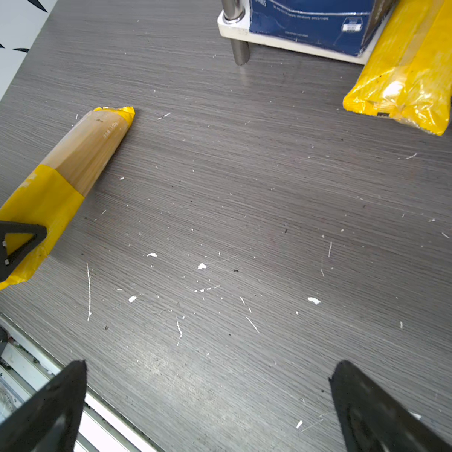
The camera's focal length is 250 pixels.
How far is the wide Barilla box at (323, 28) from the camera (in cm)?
26.8
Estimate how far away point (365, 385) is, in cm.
7.8
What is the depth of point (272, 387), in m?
0.269
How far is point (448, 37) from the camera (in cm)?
21.3
